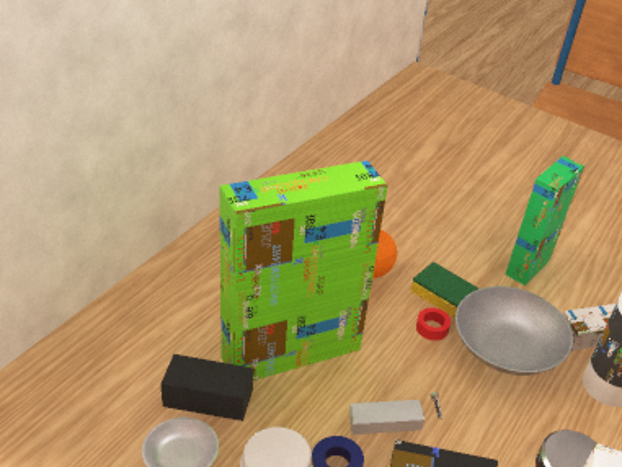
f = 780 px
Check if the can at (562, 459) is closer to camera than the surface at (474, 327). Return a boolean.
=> True
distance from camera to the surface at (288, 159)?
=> 143.5cm
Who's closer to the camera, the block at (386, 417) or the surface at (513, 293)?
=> The block at (386, 417)
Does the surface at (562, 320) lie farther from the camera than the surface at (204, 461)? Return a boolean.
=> True
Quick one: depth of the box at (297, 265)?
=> 92.6cm
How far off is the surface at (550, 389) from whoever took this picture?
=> 104.7cm
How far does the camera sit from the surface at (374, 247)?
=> 96.1cm
